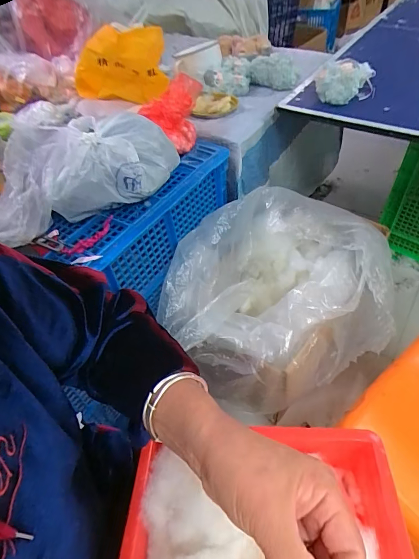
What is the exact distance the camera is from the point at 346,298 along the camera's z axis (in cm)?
75.2

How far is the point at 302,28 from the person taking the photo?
5.827 feet

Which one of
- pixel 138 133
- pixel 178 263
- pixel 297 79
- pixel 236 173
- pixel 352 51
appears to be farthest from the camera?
pixel 352 51

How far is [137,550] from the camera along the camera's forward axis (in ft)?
1.04

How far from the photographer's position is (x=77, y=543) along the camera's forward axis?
300mm

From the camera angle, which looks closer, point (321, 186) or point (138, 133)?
point (138, 133)

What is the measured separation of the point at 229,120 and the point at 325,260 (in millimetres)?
410

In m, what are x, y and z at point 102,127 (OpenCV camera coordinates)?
(-0.190, -0.270, 0.627)

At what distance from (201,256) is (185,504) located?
1.505ft

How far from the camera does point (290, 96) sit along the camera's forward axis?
2.922 feet

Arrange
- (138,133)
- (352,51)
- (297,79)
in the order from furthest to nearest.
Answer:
(352,51) → (297,79) → (138,133)

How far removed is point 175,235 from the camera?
74.0 cm

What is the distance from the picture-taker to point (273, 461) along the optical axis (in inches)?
9.13

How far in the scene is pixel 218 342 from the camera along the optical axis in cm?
71.2

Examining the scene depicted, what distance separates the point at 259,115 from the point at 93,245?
556 millimetres

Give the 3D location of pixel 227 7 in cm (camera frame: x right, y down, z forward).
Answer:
(6.5, -99.8, 129.6)

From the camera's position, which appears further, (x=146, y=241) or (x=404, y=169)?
(x=404, y=169)

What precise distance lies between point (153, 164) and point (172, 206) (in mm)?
92

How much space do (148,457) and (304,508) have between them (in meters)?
0.19

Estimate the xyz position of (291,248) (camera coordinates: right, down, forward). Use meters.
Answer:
(0.192, -0.072, 0.824)

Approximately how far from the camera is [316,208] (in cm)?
81.3

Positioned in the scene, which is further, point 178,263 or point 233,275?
point 233,275

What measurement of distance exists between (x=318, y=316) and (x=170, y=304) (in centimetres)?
29.3
